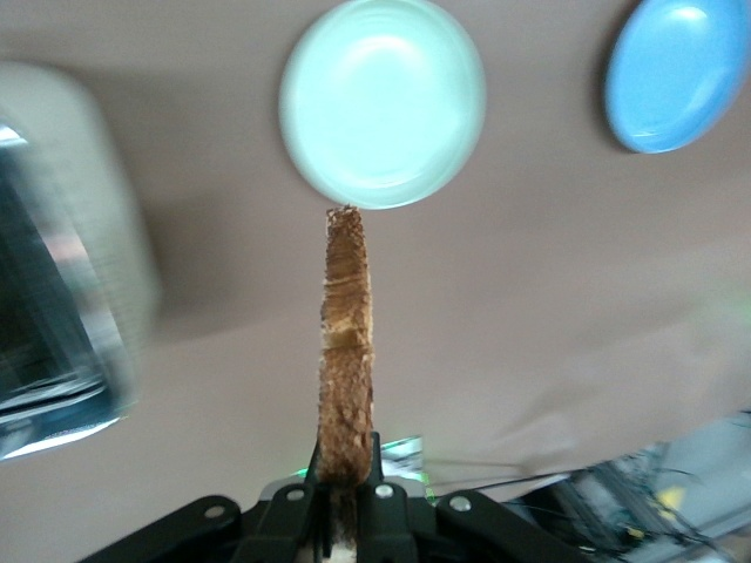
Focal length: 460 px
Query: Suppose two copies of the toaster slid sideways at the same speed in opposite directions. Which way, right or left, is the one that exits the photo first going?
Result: Left.
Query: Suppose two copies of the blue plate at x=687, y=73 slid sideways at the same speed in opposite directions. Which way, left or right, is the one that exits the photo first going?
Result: Right.
